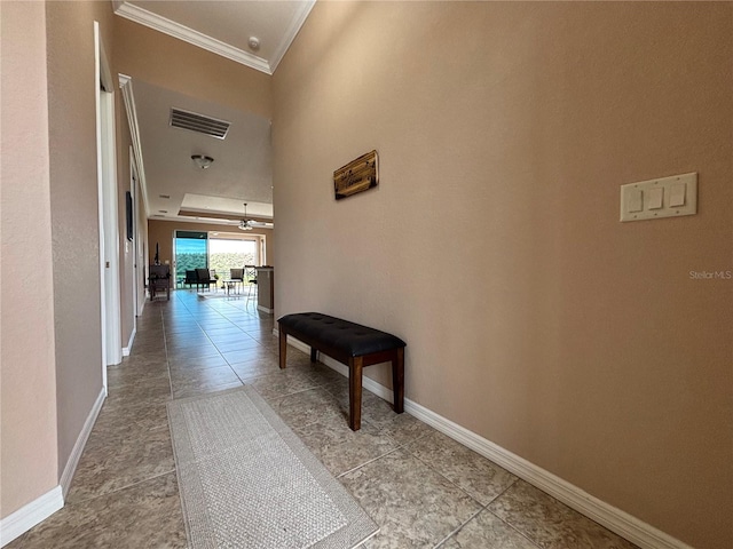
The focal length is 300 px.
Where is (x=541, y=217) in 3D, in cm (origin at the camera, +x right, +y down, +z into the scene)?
(67, -22, 113)

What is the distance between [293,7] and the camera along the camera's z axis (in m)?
2.64

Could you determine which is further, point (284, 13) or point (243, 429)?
point (284, 13)

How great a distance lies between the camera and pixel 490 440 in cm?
133

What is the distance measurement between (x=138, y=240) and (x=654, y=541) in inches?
258

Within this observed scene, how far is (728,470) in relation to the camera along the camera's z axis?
773mm

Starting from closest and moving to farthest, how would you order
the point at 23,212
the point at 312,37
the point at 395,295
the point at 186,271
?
the point at 23,212 → the point at 395,295 → the point at 312,37 → the point at 186,271

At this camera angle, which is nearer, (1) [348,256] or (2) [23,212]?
(2) [23,212]

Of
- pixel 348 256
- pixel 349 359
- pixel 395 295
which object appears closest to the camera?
pixel 349 359

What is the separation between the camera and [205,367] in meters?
2.53

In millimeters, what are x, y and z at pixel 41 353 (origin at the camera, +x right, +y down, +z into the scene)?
(-1091, 267, 993)

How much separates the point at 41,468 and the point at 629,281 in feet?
6.61

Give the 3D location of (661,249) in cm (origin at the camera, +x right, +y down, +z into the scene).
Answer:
(86, -7, 86)

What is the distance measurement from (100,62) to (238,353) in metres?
2.52

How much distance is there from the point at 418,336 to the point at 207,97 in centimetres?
330

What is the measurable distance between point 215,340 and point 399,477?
2969mm

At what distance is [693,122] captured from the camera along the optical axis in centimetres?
80

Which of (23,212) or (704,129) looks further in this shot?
(23,212)

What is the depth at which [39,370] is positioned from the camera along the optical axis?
38.9 inches

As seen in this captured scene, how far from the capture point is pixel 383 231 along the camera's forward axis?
6.26ft

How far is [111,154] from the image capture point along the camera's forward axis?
2.43 m

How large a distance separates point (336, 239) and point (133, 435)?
1699mm

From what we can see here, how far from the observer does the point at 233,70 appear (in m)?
3.26
